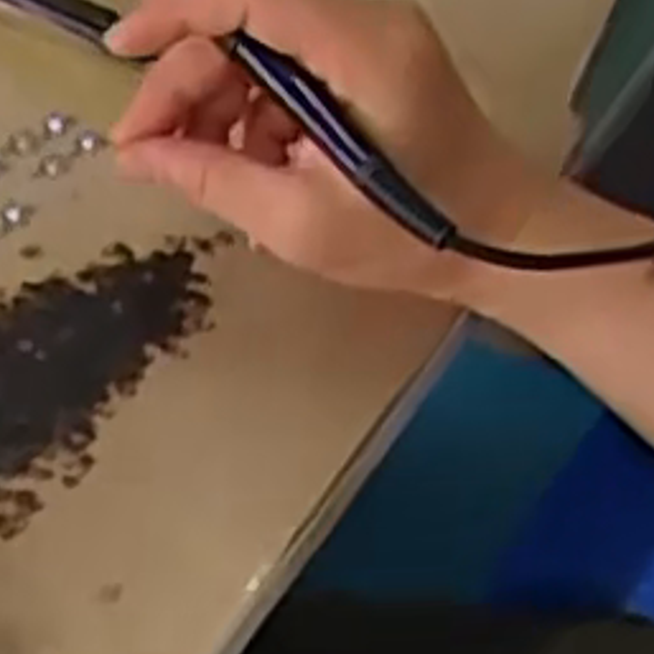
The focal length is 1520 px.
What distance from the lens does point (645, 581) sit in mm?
761

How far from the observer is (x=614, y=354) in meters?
0.50

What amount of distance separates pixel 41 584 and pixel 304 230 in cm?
13.7

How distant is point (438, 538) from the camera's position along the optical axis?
0.77m

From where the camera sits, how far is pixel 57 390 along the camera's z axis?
50.6 centimetres

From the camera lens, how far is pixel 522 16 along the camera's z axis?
0.64m

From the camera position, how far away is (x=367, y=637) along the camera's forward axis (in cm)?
72.5

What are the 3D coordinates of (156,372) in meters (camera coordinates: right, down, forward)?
(-0.058, 0.016, 0.513)

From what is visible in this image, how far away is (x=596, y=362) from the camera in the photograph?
0.51 meters

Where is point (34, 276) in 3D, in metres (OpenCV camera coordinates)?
(-0.105, -0.018, 0.541)

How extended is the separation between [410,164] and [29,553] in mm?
169

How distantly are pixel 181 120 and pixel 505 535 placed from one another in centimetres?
34.5

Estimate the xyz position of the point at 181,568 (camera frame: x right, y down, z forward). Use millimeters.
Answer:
(-45, 76, 472)

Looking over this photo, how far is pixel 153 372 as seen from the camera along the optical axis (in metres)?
0.51

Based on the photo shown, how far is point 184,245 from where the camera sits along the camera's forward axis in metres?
0.55
